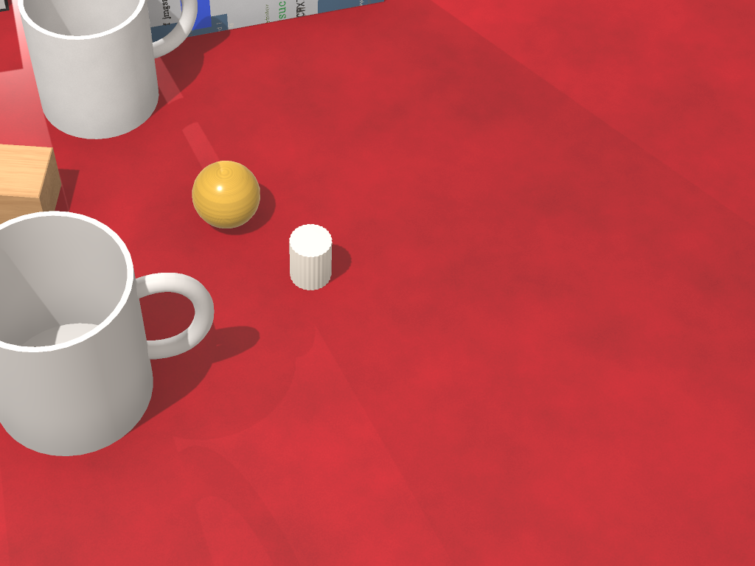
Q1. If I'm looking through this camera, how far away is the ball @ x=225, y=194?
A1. approximately 73.3 cm

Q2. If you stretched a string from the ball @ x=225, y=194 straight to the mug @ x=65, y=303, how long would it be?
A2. approximately 10.9 cm

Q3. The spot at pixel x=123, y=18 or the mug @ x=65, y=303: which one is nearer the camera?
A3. the mug @ x=65, y=303

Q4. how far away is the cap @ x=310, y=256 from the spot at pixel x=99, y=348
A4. approximately 15.0 cm

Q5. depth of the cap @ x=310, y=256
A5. approximately 71.4 cm

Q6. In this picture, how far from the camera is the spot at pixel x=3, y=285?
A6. approximately 66.0 cm

